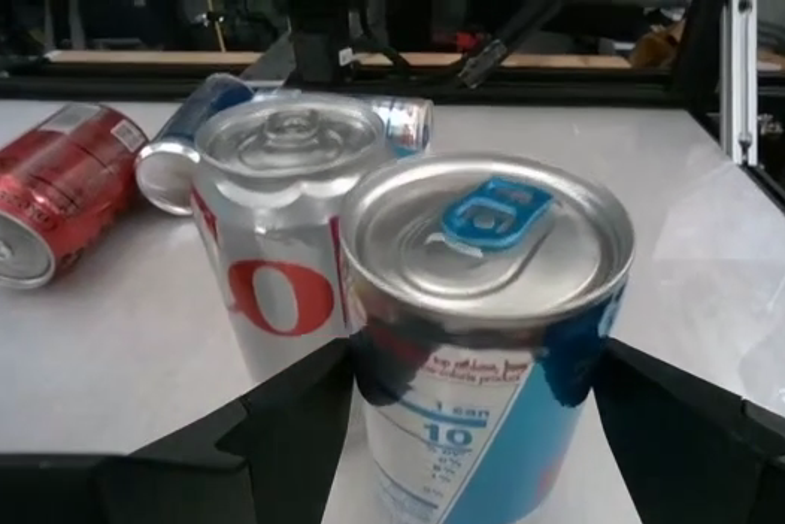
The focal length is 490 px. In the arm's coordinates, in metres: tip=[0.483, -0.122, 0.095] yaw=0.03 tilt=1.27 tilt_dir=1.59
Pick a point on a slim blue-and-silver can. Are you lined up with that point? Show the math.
Slim blue-and-silver can: pixel (488, 329)
Going straight down, the gripper lands at: (469, 357)
Offset right in the picture ≈ -0.001 m
Offset up in the picture ≈ -0.022 m, ignoring height (the point only appears above the landing spot because of the viewpoint)
Picture right, in the arm's axes = (cos(yaw), sin(yaw)) = (cos(0.03), sin(0.03)) = (1.000, 0.030)
Picture up, in the arm's axes = (-sin(yaw), cos(yaw)) = (-0.030, 1.000)
Move = offset right · picture right + offset up · picture up = -0.001 · (1.000, 0.030) + (-0.022) · (-0.030, 1.000) = (0.000, -0.022) m
New position = tip + move = (0.483, -0.122) + (0.000, -0.022) = (0.483, -0.144) m
Distance to move = √(0.000² + (-0.022)²) = 0.022 m
Lined up (within 0.02 m)? 0.022 ≥ 0.02, so no
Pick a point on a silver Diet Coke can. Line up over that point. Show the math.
Silver Diet Coke can: pixel (279, 256)
Going straight down, the gripper lands at: (469, 357)
Offset right in the picture ≈ -0.051 m
Offset up in the picture ≈ 0.034 m
Picture right, in the arm's axes = (cos(yaw), sin(yaw)) = (cos(0.03), sin(0.03)) = (1.000, 0.030)
Picture up, in the arm's axes = (-sin(yaw), cos(yaw)) = (-0.030, 1.000)
Move = offset right · picture right + offset up · picture up = -0.051 · (1.000, 0.030) + 0.034 · (-0.030, 1.000) = (-0.052, 0.032) m
New position = tip + move = (0.483, -0.122) + (-0.052, 0.032) = (0.431, -0.090) m
Distance to move = √((-0.052)² + 0.032²) = 0.061 m
Lined up before the move (within 0.02 m)? 0.061 ≥ 0.02, so no
